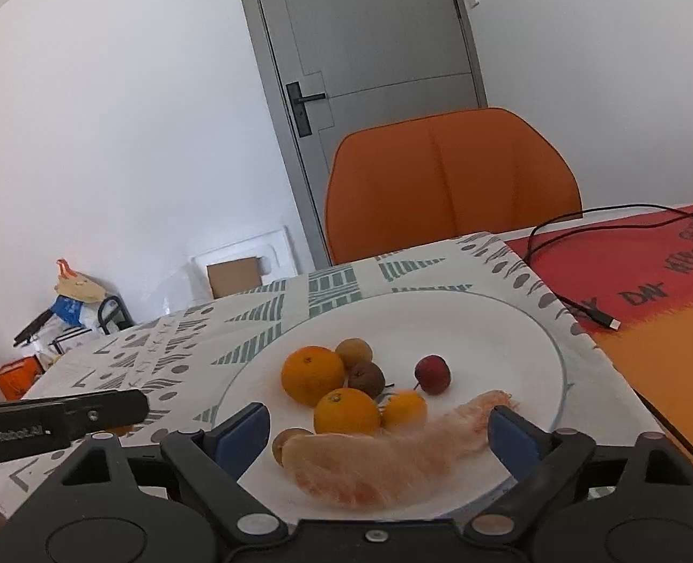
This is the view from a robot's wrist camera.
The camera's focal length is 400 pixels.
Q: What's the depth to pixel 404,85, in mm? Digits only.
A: 1496
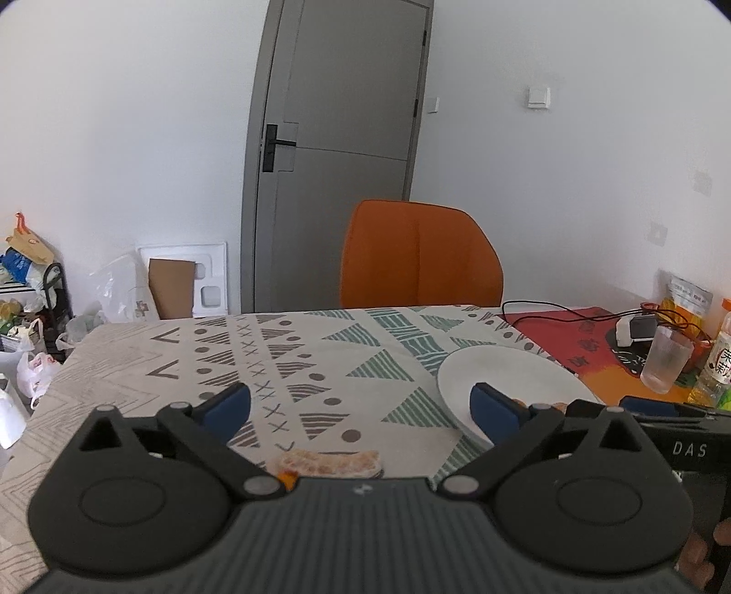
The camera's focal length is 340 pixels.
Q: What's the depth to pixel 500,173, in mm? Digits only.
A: 1169
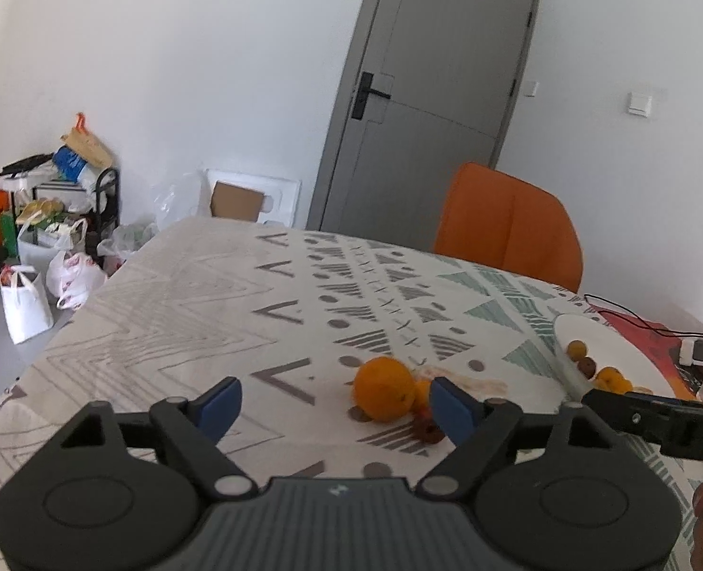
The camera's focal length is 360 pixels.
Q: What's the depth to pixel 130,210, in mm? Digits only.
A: 1512
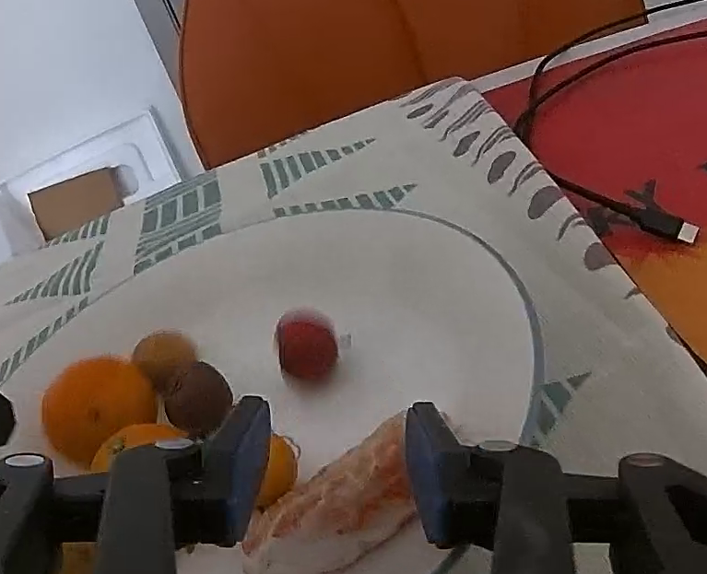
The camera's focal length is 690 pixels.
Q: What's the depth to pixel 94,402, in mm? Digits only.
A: 229
